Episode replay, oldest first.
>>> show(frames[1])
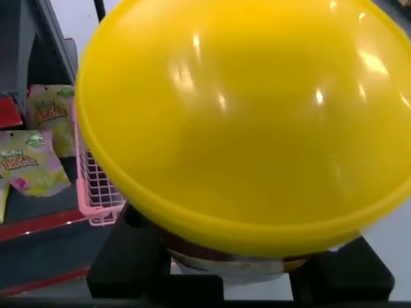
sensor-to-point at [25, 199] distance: 29in
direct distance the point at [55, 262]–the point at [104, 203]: 25in
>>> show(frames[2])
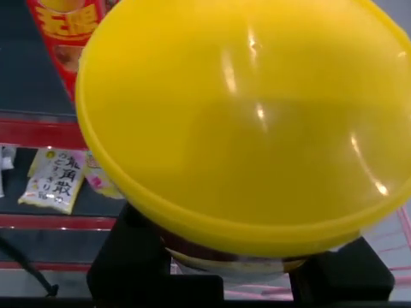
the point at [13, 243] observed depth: 41in
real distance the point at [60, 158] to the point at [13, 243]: 21in
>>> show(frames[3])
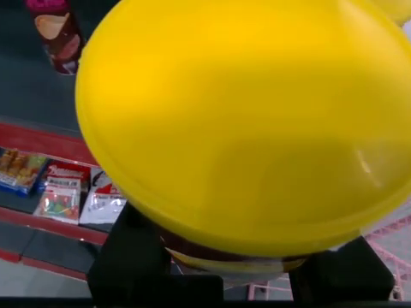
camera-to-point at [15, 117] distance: 16in
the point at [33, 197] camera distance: 30in
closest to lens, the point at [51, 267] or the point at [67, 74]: The point at [67, 74]
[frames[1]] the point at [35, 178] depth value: 27in
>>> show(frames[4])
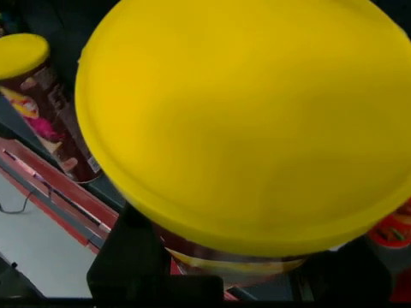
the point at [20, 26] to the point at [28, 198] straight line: 42in
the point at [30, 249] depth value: 49in
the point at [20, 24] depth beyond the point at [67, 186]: 4in
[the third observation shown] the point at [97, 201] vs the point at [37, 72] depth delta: 11in
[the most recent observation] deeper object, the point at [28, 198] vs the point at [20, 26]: The point at [28, 198]
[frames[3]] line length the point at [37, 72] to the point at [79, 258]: 33in
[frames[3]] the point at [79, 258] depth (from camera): 42in
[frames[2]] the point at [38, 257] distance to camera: 40in
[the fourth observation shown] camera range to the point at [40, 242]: 49in
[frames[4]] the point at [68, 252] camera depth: 48in
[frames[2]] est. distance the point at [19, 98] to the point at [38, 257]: 35in
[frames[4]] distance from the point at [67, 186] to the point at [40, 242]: 40in
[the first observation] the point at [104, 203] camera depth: 23in
